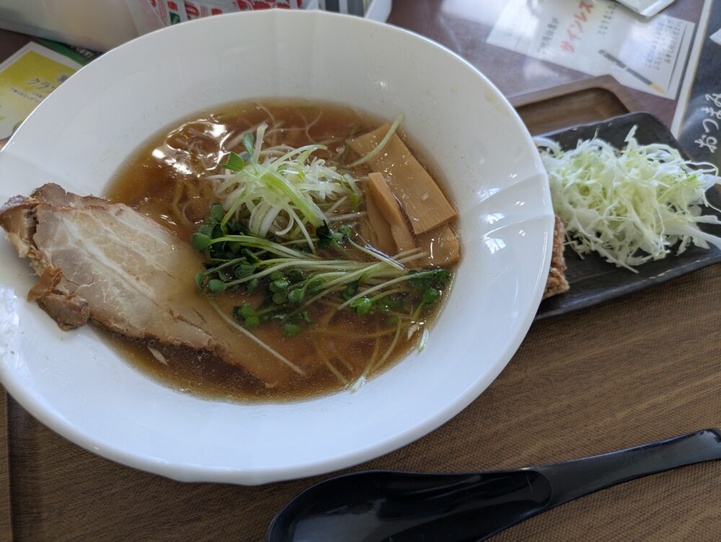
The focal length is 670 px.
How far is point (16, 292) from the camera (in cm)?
24.3
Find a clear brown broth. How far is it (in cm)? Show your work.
Position in the image: (203, 161)
Edge pixels: (206, 115), (290, 398)
Size in pixels = √((290 − 206)² + (398 − 115)²) = 295 px
True size ≈ 13.5 cm
Depth = focal length × true size / size in pixels = 670 × 13.5 / 295 = 30.7 cm
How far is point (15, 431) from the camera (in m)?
0.263
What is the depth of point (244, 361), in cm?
27.6
